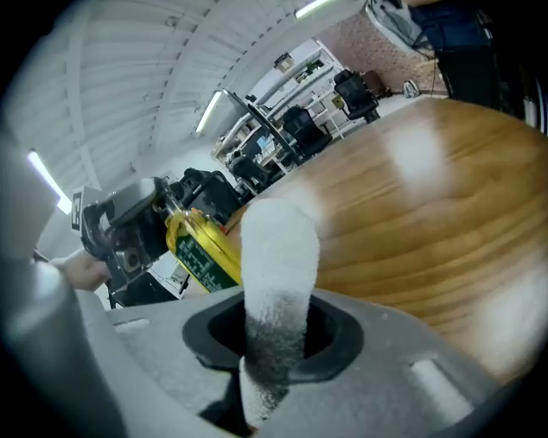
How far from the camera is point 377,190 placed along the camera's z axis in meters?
0.145

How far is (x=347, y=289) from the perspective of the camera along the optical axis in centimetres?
10.3

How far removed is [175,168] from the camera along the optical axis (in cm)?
256.8

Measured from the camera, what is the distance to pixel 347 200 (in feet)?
0.583

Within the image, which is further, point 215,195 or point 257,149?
point 257,149

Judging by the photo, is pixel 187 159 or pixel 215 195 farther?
pixel 187 159

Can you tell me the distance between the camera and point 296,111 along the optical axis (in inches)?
71.81

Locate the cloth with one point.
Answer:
(277,286)

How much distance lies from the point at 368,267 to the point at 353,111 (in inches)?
105.77

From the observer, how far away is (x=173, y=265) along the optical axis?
1485 millimetres

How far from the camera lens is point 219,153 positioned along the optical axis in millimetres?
3642

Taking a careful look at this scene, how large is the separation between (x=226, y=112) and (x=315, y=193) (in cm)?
445.5

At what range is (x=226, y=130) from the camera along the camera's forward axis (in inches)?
145.89

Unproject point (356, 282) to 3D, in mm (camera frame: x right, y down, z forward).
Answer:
(76, 59, 102)

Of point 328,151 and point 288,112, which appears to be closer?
point 328,151

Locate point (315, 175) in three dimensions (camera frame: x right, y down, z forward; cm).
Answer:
(10.4, -10.8, 30.8)

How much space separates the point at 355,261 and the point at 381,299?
0.147ft

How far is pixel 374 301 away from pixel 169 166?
12.251ft
